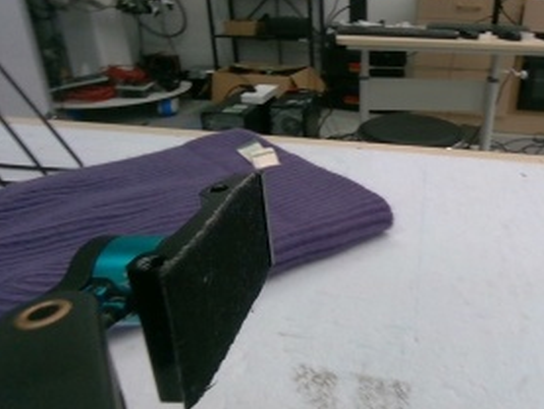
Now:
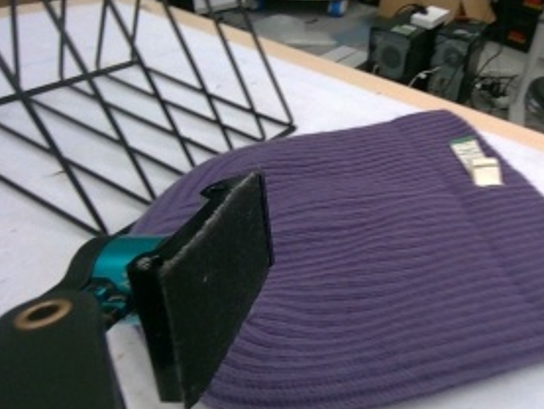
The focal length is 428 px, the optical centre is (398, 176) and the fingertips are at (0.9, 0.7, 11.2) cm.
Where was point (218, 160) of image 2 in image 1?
out of view
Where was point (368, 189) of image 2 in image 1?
[153, 188]
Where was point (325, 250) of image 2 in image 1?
[105, 231]
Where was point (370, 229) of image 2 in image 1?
[152, 210]
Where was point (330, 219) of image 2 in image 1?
[112, 210]
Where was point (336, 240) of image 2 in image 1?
[118, 223]
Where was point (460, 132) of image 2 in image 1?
[247, 141]
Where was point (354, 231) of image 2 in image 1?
[137, 215]
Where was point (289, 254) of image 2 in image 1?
[68, 240]
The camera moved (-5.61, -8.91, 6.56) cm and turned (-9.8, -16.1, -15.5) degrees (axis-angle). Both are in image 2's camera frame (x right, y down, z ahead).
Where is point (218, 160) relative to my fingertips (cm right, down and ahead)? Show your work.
Same point in image 1: out of view, so can't triangulate
Depth ~ 26.3 cm
Right of the camera = (x - centre x) * depth / focal length = (218 - 398) * 26.3 / 428 = -11.1 cm
Down from the camera = (y - centre y) * depth / focal length = (160 - 176) * 26.3 / 428 = -1.0 cm
From the fingertips = (right, down, depth) - fingertips = (-11.1, -1.0, 26.3) - (0.9, 0.7, 11.2) = (-12.0, -1.7, 15.1) cm
Would closing now pinch that exact spot? no
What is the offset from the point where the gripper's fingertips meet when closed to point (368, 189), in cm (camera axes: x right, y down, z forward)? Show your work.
Same point in image 1: (153, 188)
Lens distortion: small
Without the rotation = (153, 188) rotated by (9.8, 16.1, 15.5) degrees = (304, 72)
Disparity in y = 72 - 189 = -117 px
Pixels from centre = 72 - 176 = -104 px
Depth = (focal length * move down - pixels from centre * move ahead) / disparity = (428 * (-8.91) - (-104) * 6.56) / (-117) = (-3813.48 - (-682.24)) / (-117) = -3131.24 / (-117) = 26.8 cm
Right of the camera = (x - centre x) * depth / focal length = (368 - 398) * 26.8 / 428 = -1.9 cm
Down from the camera = (y - centre y) * depth / focal length = (189 - 176) * 26.8 / 428 = 0.8 cm
From the fingertips = (right, down, depth) - fingertips = (-1.9, 0.8, 26.8) - (0.9, 0.7, 11.2) = (-2.8, 0.1, 15.6) cm
Would closing now pinch that exact spot? no
